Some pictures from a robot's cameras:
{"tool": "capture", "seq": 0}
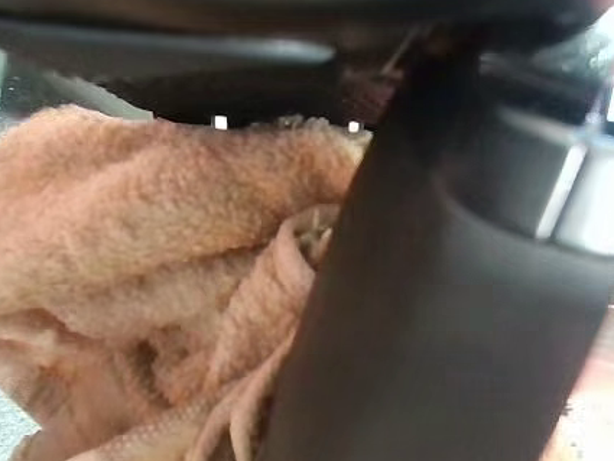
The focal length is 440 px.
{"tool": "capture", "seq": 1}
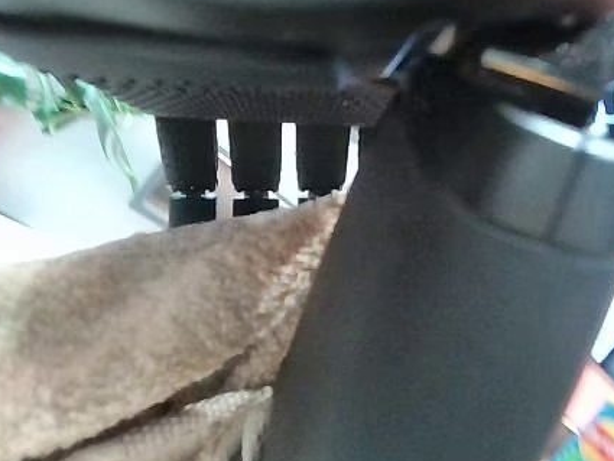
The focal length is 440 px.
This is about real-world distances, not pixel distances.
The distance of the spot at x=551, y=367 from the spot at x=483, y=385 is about 1.0 cm.
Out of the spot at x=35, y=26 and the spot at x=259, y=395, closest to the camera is the spot at x=35, y=26.
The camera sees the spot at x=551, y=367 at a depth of 6.4 cm.
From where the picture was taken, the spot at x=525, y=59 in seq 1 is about 5.6 cm away.
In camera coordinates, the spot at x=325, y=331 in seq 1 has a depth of 7.1 cm.
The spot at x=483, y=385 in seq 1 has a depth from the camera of 6.3 cm.
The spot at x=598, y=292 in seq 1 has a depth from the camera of 6.3 cm.
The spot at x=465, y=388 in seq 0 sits 6.6 cm from the camera.
